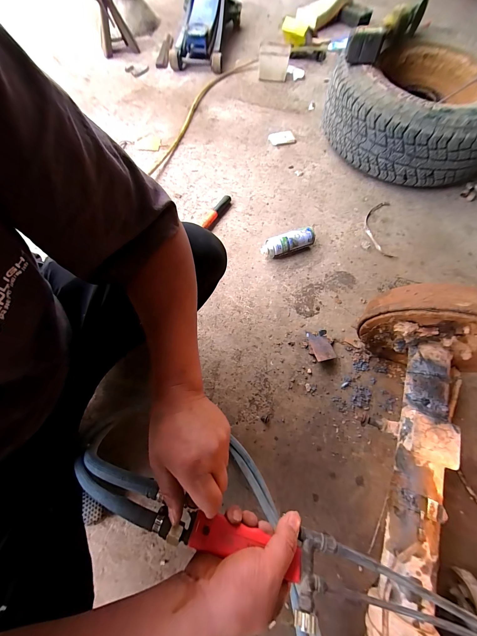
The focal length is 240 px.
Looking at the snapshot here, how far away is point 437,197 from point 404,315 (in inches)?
28.64

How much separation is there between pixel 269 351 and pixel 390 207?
0.717 meters

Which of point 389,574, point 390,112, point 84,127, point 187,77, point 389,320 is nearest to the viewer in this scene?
point 84,127

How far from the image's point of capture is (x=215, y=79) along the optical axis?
118.7cm

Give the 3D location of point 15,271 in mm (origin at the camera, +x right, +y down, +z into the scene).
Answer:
(-194, -41, 206)

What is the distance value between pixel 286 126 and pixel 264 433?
1239 millimetres

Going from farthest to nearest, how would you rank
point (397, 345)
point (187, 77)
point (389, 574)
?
1. point (187, 77)
2. point (397, 345)
3. point (389, 574)

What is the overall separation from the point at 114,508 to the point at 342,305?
0.734 metres

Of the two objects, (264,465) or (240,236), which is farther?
(240,236)

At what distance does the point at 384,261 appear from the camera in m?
0.813

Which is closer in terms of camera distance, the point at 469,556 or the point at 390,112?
the point at 469,556

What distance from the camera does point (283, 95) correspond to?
3.586 ft

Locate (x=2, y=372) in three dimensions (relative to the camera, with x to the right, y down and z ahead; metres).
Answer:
(-0.199, 0.046, 0.199)

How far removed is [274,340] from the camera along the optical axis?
0.719m

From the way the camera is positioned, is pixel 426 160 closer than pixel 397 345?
No

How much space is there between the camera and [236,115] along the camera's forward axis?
1.086 metres

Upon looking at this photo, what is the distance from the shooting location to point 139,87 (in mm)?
1147

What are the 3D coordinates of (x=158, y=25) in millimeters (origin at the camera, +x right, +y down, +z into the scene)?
(-448, -1634, 1319)

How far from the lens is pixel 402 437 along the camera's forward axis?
48.6 cm

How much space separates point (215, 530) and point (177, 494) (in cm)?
6.6

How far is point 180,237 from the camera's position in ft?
0.966

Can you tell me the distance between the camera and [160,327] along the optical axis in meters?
0.286

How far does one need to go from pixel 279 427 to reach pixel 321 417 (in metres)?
0.117
